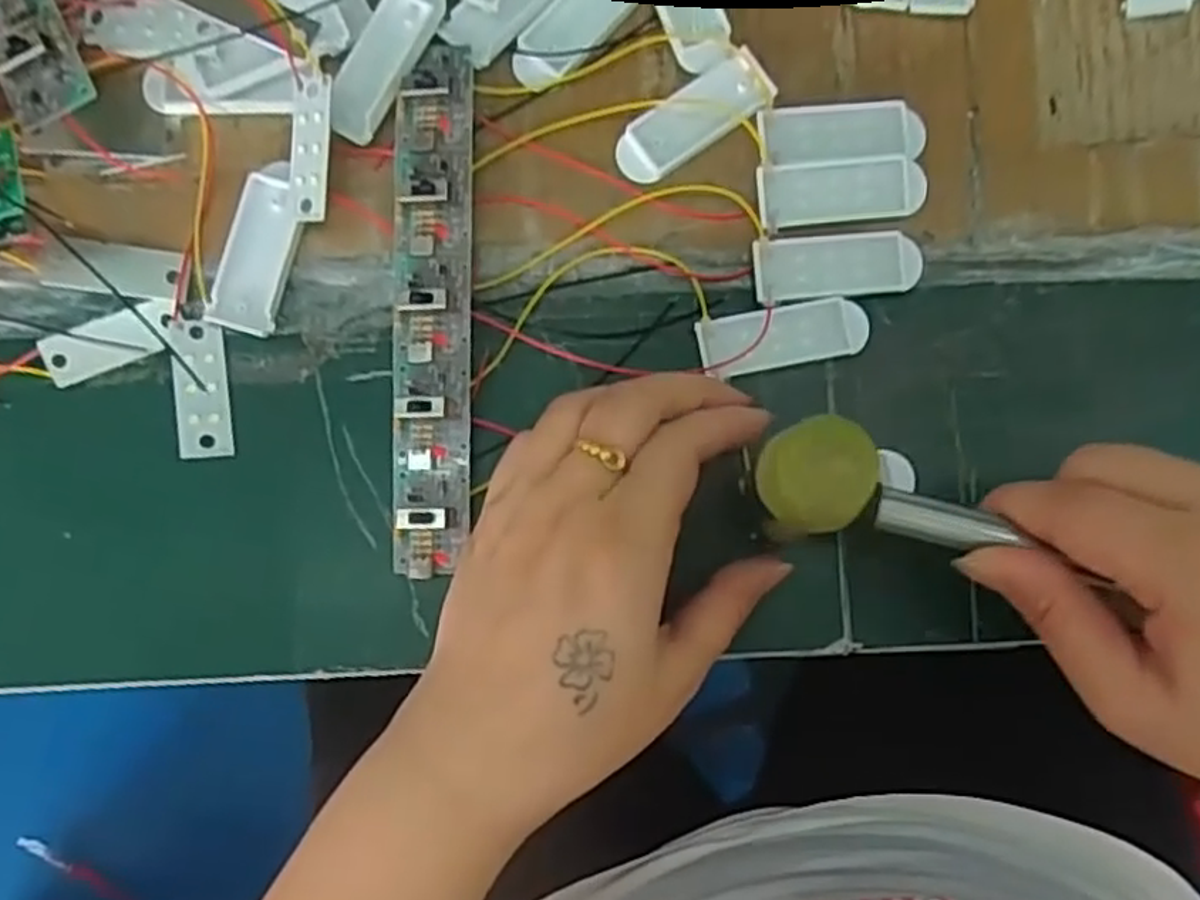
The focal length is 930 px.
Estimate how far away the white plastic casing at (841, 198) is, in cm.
31.4
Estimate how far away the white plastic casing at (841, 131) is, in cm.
31.6
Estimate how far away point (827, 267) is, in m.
0.311
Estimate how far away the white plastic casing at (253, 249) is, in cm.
30.3
